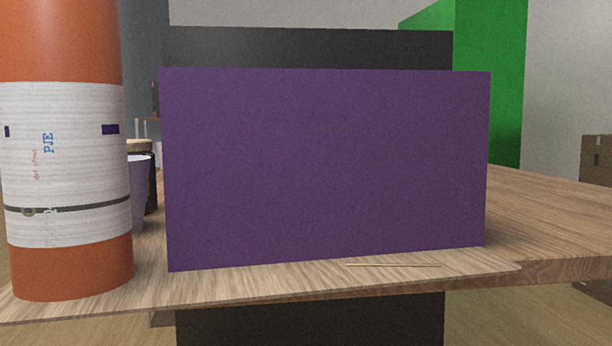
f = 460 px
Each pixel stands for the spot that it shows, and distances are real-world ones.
Pixel (291, 57) and pixel (49, 94) sit about 1.056 m from each other.
A string stretched from pixel (457, 148) to pixel (278, 72) would measure 0.184 m.
Measured from the camera, pixel (457, 148) is 0.432 m away.
The real-world distance between pixel (68, 300) and pixel (180, 266) is approximately 0.087 m.
With pixel (291, 57) set to zero depth, pixel (462, 314) sits at 0.456 m.
For pixel (180, 266) versus pixel (49, 94), closer to the camera is pixel (49, 94).
The distance between the lens and pixel (278, 72) is 0.385 m.
